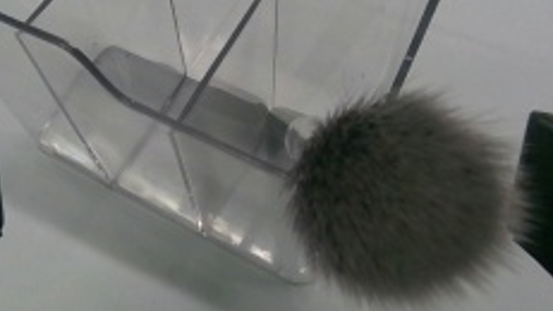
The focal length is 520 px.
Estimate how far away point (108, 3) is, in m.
0.163
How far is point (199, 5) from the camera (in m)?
0.185
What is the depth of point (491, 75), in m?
0.219
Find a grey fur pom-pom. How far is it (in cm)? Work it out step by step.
Pixel: (403, 197)
Edge pixels: (345, 109), (456, 286)
Size in pixels = √((456 - 345)² + (286 - 109)²) = 209 px
True size ≈ 2.5 cm
Depth = focal length · true size / size in pixels = 520 · 2.5 / 209 = 6.2 cm
